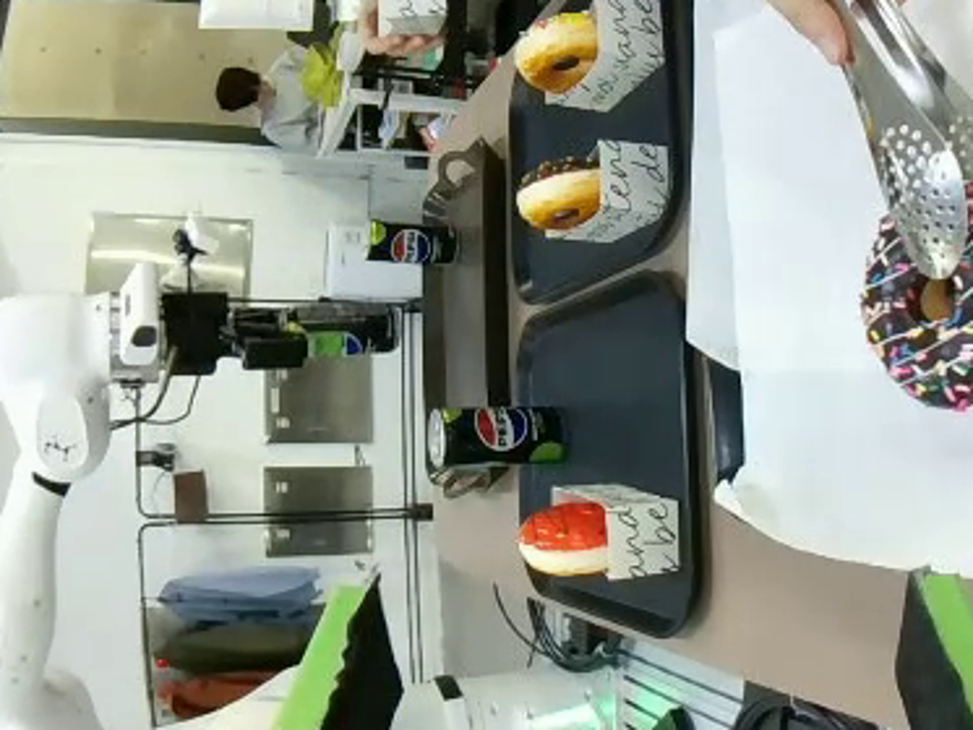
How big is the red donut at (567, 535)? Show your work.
Real size ≈ 5.4 cm
Edges: (564, 496), (564, 574)
Size in the image = 574 − 496 = 78 px
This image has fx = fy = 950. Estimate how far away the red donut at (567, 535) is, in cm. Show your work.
Depth = focal length × real size / size in the image = 950 × 5.4 / 78 = 65.8 cm
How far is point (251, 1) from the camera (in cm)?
279.0
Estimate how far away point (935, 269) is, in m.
0.354
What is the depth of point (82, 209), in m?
3.598
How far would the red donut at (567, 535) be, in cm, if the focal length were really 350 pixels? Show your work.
Depth = focal length × real size / size in the image = 350 × 5.4 / 78 = 24.2 cm
